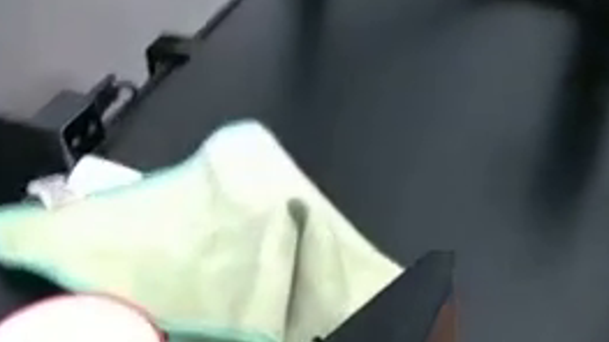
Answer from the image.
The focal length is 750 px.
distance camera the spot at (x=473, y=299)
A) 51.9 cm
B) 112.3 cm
A) 51.9 cm
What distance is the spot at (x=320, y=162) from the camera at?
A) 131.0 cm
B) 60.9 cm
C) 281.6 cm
B) 60.9 cm
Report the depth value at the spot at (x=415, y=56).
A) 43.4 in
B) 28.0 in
B) 28.0 in
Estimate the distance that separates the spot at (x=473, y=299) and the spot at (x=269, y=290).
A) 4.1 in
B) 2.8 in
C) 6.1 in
C) 6.1 in
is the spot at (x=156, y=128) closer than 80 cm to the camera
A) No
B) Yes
B) Yes
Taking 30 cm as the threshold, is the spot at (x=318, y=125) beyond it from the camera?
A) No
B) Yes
B) Yes
